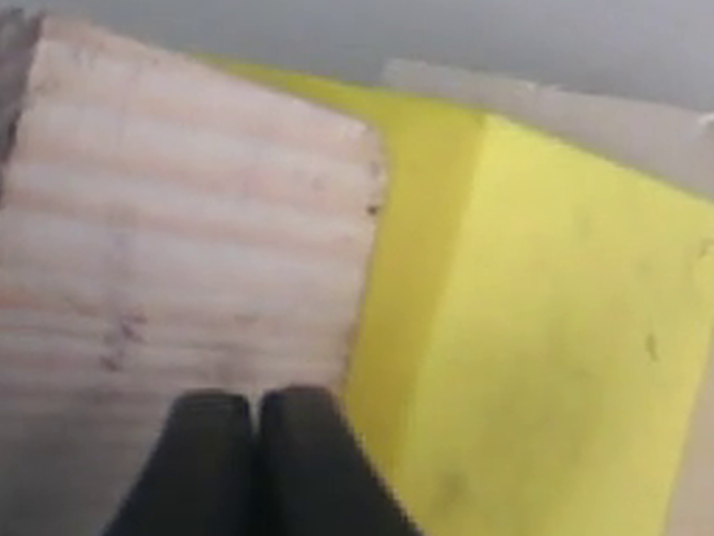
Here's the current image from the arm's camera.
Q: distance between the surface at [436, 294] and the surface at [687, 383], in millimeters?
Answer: 54 mm
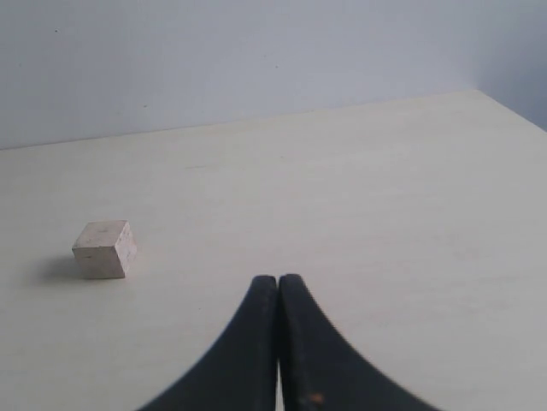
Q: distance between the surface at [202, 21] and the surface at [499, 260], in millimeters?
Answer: 472 mm
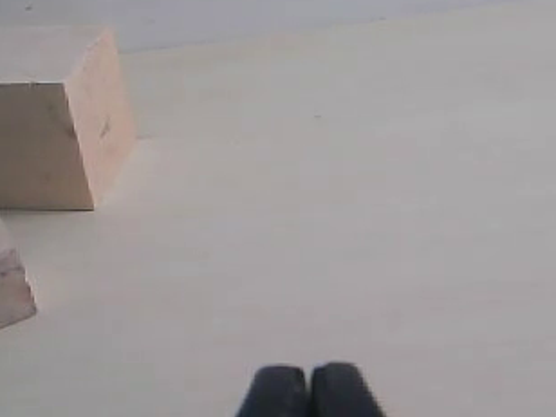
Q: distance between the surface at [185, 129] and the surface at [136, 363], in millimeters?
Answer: 209 mm
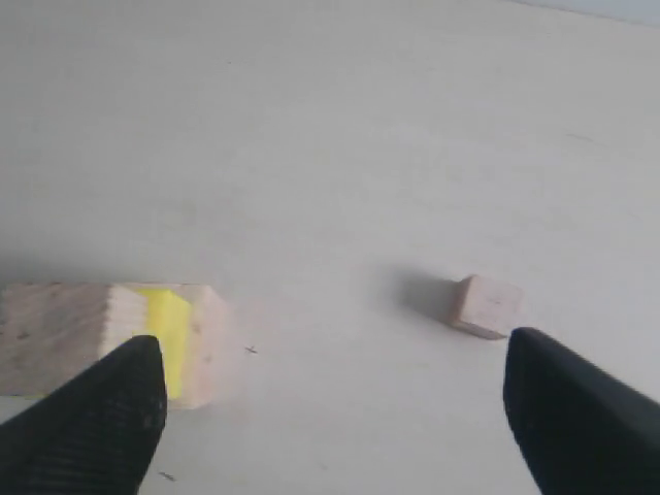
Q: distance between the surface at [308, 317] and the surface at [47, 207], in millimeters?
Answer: 239 mm
